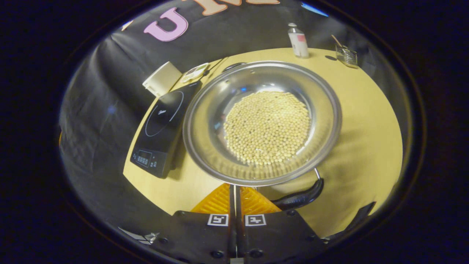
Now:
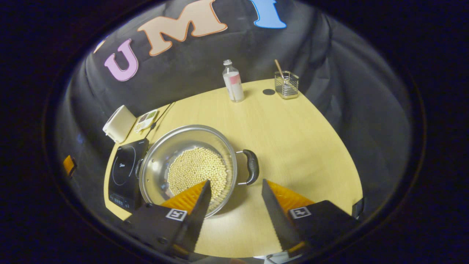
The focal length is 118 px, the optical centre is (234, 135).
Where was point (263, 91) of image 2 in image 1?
[326, 56]
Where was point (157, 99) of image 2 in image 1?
[208, 55]
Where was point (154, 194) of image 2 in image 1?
[202, 140]
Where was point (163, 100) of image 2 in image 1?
[215, 55]
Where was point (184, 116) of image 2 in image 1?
hidden
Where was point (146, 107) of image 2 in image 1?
[193, 64]
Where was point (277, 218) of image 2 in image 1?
on the gripper
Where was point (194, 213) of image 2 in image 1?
on the gripper
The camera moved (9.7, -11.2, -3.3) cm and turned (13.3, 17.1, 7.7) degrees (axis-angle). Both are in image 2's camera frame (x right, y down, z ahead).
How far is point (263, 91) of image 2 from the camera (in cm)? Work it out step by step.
In image 1: (326, 56)
Lens distortion: too large to triangulate
Estimated depth ≈ 48.9 cm
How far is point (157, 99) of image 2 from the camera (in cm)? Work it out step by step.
In image 1: (208, 55)
Lens distortion: too large to triangulate
Estimated depth ≈ 55.9 cm
